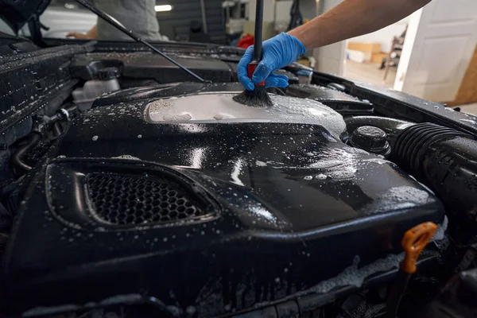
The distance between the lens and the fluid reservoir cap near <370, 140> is 55.7 cm.
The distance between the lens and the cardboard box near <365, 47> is 439.4 cm.
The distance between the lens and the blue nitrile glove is 68.8 cm.
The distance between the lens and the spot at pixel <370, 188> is 44.2 cm.
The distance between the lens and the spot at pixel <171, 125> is 54.8 cm.
